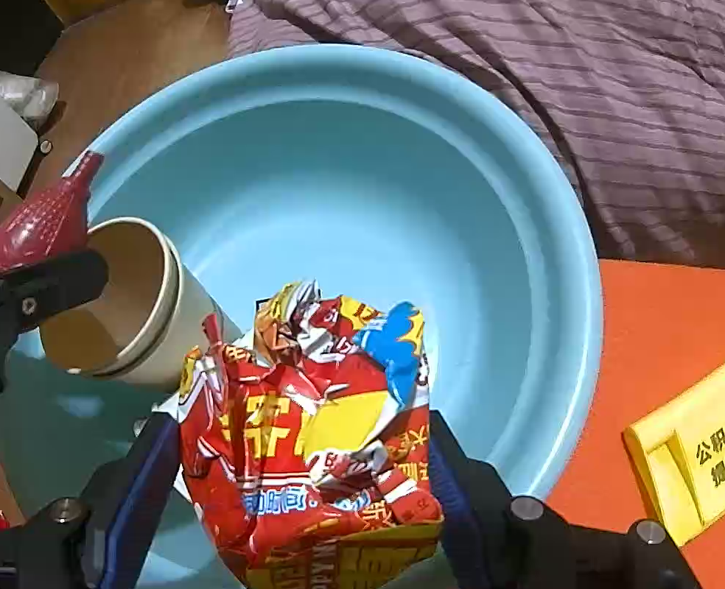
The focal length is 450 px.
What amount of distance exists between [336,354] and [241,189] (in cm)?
16.9

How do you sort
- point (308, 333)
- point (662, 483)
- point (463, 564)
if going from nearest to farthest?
point (463, 564), point (308, 333), point (662, 483)

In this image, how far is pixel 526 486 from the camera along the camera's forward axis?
12.6 cm

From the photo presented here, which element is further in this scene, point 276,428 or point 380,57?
point 380,57

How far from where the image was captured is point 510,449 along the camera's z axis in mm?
143

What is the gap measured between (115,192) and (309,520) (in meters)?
0.213

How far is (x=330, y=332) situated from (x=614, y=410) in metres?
0.186

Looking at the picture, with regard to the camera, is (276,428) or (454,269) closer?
(276,428)

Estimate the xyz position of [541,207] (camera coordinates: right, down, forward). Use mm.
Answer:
(73, -35, 172)

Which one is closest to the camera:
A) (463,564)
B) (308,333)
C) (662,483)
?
(463,564)

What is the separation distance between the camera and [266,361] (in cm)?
10.5

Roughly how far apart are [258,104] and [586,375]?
205 mm

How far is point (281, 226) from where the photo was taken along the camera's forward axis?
246mm

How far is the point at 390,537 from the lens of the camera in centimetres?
8.8

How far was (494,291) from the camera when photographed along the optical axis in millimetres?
190

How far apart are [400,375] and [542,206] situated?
0.350 ft

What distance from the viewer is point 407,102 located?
8.22 inches

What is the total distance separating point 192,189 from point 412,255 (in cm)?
12.8

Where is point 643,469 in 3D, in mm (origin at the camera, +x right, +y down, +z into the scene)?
(148, 86, 188)

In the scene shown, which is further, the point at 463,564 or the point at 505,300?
the point at 505,300

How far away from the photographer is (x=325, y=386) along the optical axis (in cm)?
10.3

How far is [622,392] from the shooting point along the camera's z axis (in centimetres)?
21.5

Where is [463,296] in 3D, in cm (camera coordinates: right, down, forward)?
(4.6, 0.1, 20.3)
